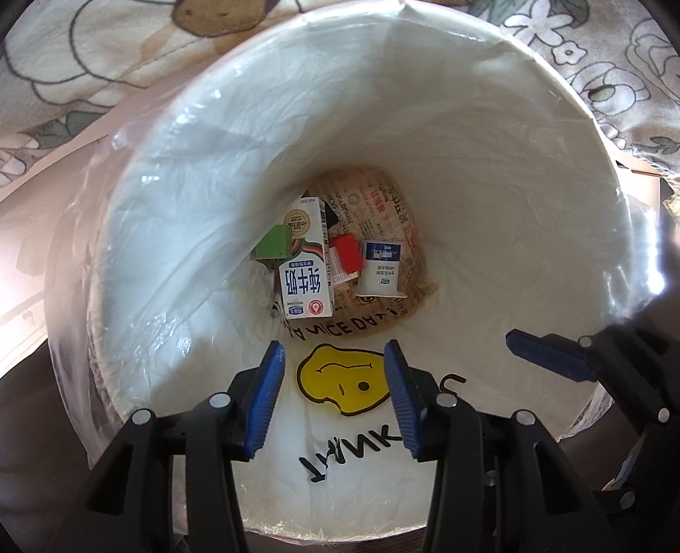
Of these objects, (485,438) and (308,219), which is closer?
(485,438)

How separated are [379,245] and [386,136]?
0.502 feet

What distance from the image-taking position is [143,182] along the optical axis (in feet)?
0.148

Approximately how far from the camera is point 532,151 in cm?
9.2

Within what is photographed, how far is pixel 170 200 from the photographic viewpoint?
0.060m

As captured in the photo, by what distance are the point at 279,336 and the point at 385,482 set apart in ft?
0.506

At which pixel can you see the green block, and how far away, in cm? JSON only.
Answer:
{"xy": [275, 244], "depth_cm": 24.2}

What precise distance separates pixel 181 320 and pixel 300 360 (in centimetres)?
16.3

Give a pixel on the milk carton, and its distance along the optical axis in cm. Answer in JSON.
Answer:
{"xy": [306, 270], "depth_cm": 26.6}

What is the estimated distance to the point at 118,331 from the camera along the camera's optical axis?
0.184 feet

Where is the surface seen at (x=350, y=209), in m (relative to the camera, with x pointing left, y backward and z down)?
(-0.013, -0.326, -0.081)

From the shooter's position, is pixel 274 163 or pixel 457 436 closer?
pixel 457 436

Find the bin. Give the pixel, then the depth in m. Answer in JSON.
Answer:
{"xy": [557, 208], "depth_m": 0.108}

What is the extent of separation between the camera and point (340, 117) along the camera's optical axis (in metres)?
0.113

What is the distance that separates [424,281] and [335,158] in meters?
0.185

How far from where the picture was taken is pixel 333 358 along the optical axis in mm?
264

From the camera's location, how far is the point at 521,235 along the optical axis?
15.5cm

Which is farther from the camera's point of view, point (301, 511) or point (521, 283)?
point (521, 283)

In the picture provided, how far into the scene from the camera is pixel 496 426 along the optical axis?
6.5 centimetres

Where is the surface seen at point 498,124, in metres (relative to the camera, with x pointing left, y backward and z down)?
(-0.070, -0.092, -0.067)
